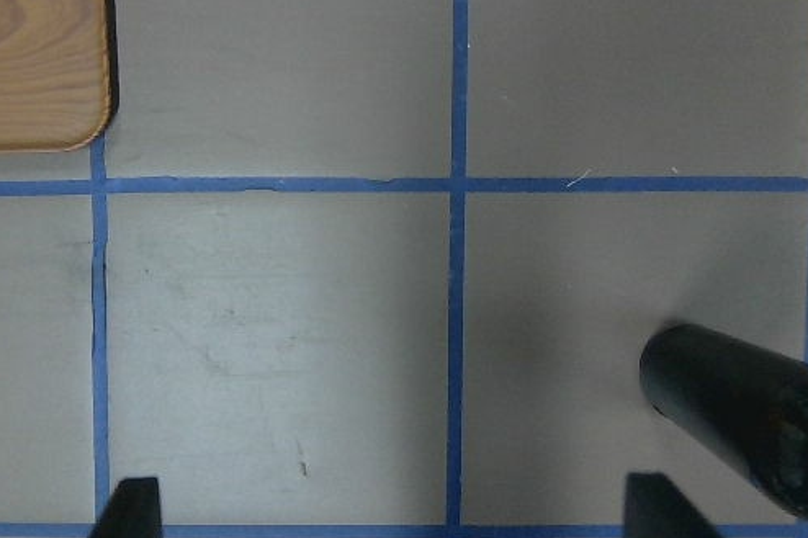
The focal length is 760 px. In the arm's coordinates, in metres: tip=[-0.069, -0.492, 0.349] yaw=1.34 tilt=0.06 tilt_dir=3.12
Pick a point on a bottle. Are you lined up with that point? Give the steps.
Bottle: at (766, 409)
Going straight down, the gripper lands at: (354, 280)
Offset right in the image ≈ 0.201 m
Offset up in the image ≈ -0.048 m
Image right, in the arm's axes = (cos(yaw), sin(yaw)) = (cos(1.34), sin(1.34)) = (0.229, 0.973)
Image up, in the arm's axes = (-sin(yaw), cos(yaw)) = (-0.973, 0.229)
Move = offset right * image right + offset up * image up = 0.201 * (0.229, 0.973) + (-0.048) * (-0.973, 0.229) = (0.093, 0.185) m
Target = tip + move = (-0.069, -0.492) + (0.093, 0.185) = (0.024, -0.307) m
Distance to move = sqrt(0.093^2 + 0.185^2) = 0.207 m
Lined up (within 0.02 m)? 0.207 >= 0.02, so no
